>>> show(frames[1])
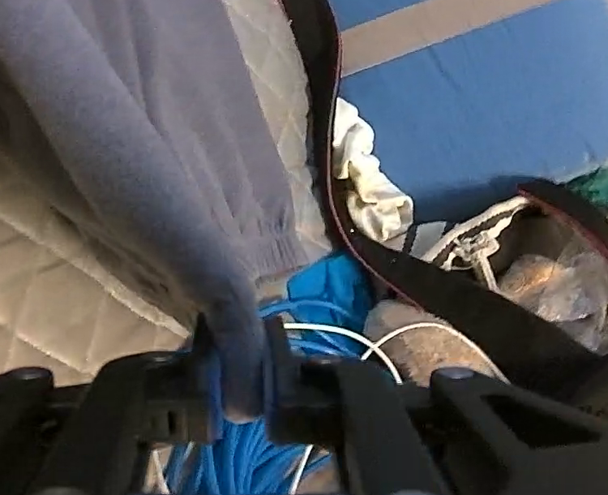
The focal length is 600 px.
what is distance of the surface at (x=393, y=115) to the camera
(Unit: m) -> 0.560
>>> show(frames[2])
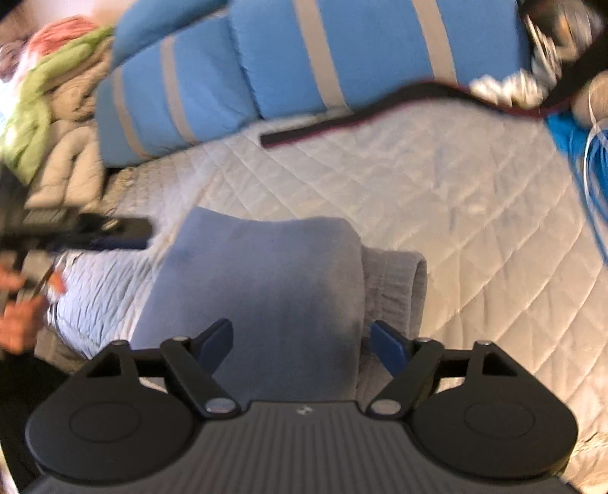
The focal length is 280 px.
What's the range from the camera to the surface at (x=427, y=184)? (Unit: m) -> 0.312
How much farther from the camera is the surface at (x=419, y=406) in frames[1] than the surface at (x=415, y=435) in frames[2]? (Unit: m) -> 0.047
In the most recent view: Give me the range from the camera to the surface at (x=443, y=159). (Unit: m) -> 0.324
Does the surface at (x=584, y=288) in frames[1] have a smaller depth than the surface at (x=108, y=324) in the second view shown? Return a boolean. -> False
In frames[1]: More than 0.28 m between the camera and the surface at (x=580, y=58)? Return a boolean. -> True
